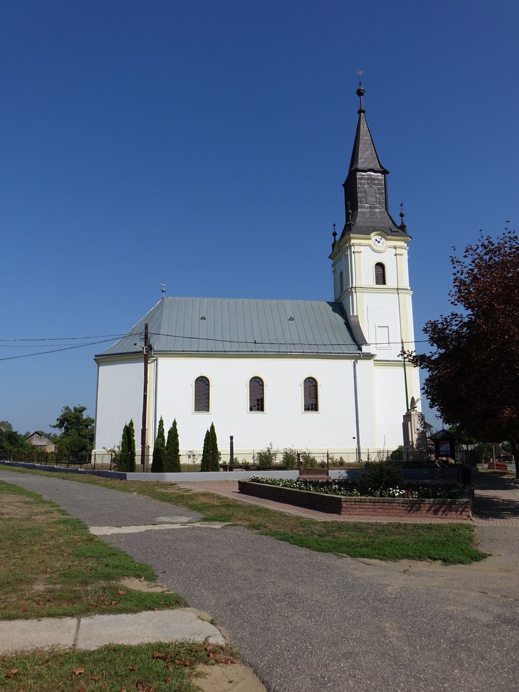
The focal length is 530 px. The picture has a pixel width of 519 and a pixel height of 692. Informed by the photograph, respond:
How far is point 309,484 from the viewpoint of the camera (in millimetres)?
16781

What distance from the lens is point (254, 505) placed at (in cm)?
1522

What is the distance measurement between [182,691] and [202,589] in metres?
2.71

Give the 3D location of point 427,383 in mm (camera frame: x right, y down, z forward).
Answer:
(5237, 1177, 16406)

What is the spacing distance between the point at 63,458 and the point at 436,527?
1087 inches

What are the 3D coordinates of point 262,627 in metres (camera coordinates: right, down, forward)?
(0.03, 2.94, 5.50)

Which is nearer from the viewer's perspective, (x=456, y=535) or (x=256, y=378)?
(x=456, y=535)

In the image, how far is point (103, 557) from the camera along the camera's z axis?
815 cm

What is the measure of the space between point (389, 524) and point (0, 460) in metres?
42.6

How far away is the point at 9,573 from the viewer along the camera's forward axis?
7.13m

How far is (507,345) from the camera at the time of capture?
42.0 feet

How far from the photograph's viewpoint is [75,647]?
15.4 ft

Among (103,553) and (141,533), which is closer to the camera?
(103,553)

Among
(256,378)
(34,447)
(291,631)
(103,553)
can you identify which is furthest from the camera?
(34,447)

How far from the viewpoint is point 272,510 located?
1410cm

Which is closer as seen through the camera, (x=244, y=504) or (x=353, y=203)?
(x=244, y=504)

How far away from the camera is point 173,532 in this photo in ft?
35.4

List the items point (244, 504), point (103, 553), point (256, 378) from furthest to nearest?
point (256, 378) > point (244, 504) > point (103, 553)

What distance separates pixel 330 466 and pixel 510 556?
2071 centimetres

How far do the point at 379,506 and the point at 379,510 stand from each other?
8cm

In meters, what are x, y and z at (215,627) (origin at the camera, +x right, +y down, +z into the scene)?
(-0.46, 2.92, 5.46)

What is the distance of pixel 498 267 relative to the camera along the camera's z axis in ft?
46.8

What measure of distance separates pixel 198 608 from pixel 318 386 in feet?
96.2
